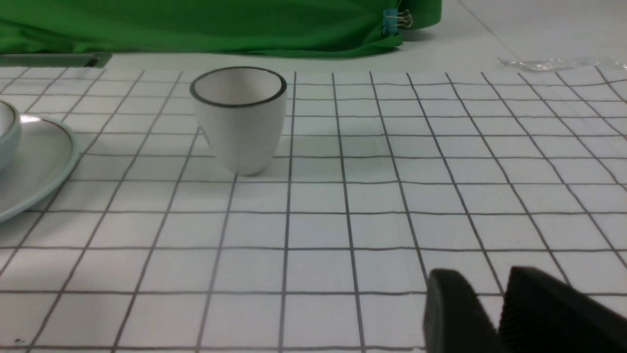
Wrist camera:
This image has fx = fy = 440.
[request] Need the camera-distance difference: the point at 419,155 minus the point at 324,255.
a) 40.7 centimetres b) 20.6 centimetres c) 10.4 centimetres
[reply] c
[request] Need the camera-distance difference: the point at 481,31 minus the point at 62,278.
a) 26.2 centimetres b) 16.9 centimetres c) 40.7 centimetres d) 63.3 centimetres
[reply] c
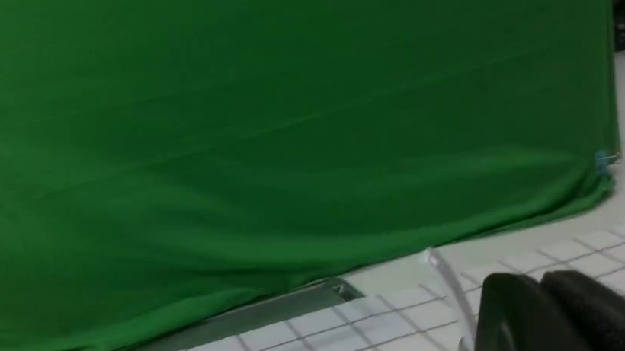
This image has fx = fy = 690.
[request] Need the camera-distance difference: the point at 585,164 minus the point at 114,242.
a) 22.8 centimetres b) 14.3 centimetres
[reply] a
